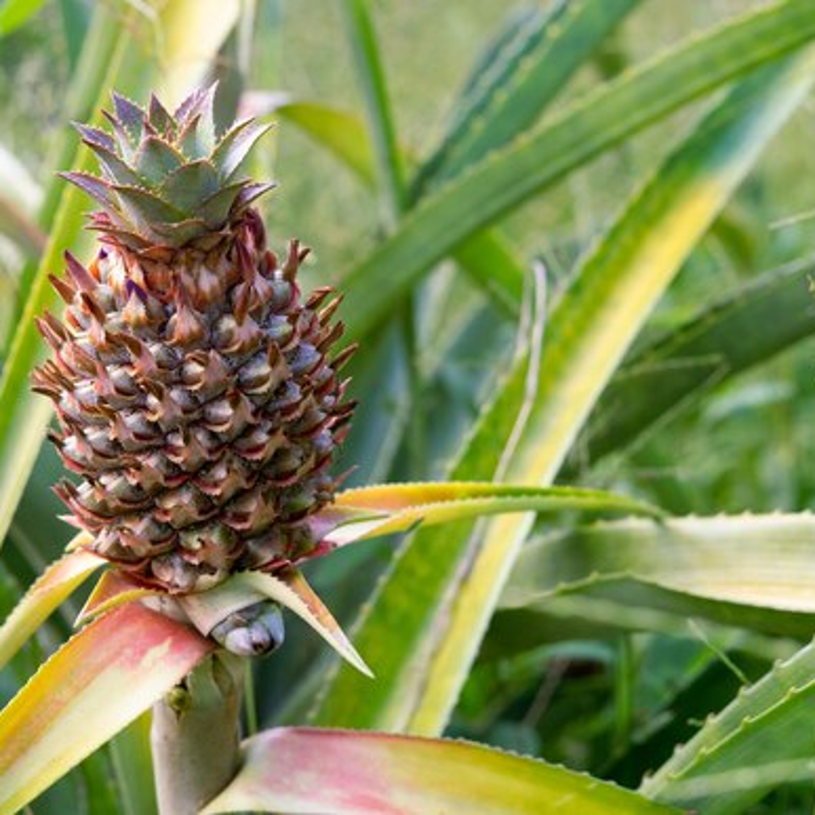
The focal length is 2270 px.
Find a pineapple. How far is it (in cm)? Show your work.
Pixel: (188, 359)
Edges: (158, 102), (213, 582)
Apparent size = √((213 − 158)² + (582 − 102)²) = 483 px
True size ≈ 17.9 cm
Depth = focal length × true size / apparent size = 2270 × 17.9 / 483 = 84.1 cm
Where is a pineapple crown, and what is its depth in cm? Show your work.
Pixel: (167, 173)
Edges: (64, 177), (245, 158)
Apparent size = √((245 − 64)² + (177 − 158)²) = 182 px
True size ≈ 6.5 cm
Depth = focal length × true size / apparent size = 2270 × 6.5 / 182 = 81.1 cm
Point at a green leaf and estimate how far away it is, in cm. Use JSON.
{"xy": [550, 415], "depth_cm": 109.0}
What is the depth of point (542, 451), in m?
1.07
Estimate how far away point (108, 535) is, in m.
0.86
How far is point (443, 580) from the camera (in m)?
1.05
